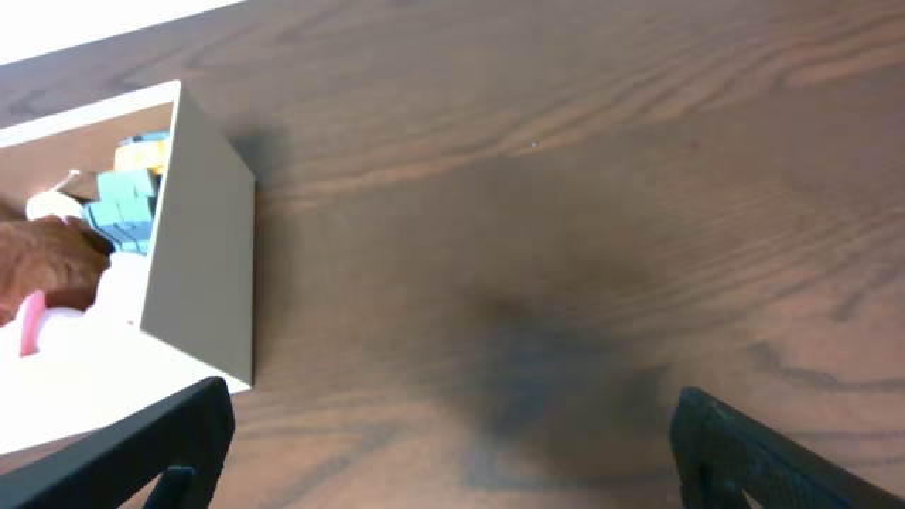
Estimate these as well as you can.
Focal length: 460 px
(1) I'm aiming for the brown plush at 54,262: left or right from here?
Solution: Left
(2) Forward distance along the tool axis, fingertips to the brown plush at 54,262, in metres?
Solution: Around 0.176 m
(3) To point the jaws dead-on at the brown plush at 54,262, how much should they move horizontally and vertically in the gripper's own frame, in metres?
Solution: Left 0.241 m, down 0.049 m
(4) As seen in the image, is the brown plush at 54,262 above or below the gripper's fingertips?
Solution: Above
